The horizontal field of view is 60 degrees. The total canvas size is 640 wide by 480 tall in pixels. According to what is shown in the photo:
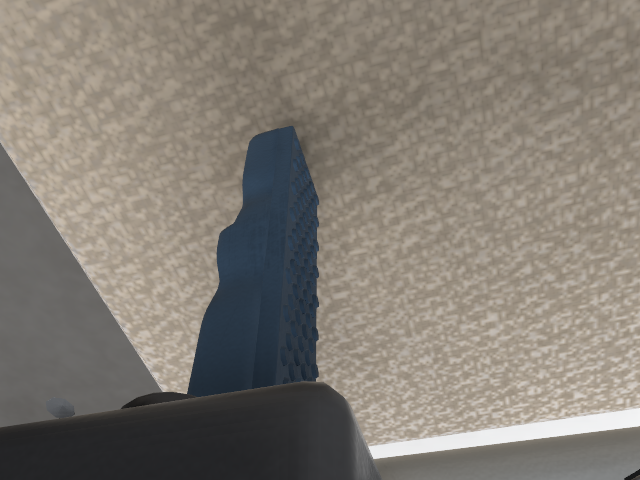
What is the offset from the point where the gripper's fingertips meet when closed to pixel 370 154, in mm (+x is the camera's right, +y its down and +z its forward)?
(16, -3, 9)

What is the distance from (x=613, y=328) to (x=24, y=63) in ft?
0.607

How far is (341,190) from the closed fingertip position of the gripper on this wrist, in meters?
0.018

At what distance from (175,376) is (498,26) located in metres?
0.151

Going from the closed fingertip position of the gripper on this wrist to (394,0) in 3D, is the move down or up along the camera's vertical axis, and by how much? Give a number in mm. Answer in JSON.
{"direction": "up", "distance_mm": 34}

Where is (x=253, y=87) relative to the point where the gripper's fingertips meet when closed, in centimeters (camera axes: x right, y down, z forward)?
(-1.4, -1.8, -0.1)

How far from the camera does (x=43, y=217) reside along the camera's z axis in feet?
3.932

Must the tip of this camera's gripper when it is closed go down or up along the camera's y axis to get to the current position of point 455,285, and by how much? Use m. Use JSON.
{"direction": "down", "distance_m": 0.033}

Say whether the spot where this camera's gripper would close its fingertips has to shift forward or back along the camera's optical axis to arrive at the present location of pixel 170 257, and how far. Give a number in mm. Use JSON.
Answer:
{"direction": "forward", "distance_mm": 30}

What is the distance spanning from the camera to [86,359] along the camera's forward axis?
1450 mm

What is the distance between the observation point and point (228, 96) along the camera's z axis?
136mm

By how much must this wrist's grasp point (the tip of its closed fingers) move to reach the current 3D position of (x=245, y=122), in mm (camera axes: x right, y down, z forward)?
(-16, -10, 5)

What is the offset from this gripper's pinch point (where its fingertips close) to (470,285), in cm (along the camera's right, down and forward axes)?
(4.9, 3.3, 3.3)

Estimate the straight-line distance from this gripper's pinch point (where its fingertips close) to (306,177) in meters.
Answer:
0.009

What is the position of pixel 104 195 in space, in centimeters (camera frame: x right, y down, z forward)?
(-6.0, -1.2, 15.4)

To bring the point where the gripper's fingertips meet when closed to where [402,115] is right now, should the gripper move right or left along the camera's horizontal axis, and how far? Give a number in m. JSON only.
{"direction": "right", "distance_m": 0.023}

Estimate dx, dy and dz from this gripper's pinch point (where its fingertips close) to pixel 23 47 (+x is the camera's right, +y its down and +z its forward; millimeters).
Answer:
(-68, -26, -4)

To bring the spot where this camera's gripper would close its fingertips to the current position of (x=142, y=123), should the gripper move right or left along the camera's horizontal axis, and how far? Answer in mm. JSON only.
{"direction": "left", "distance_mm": 43}

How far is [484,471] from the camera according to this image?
51 mm
